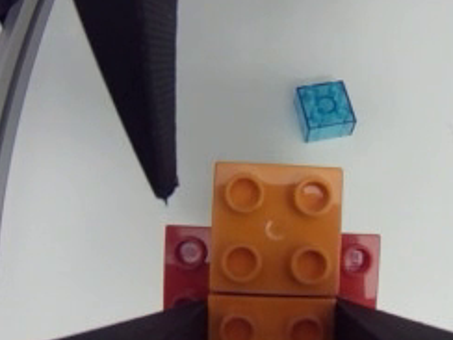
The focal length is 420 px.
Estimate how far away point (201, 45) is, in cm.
29.2
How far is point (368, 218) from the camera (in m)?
0.255
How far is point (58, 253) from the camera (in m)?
0.241
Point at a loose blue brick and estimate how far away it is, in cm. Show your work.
Location: (327, 106)
Opposite edges: (320, 83), (330, 138)
Size in pixels = √((330 − 320)² + (138 − 83)²) = 56 px
True size ≈ 3.6 cm
Depth = focal length × true size ÷ size in pixels = 420 × 3.6 ÷ 56 = 27.0 cm
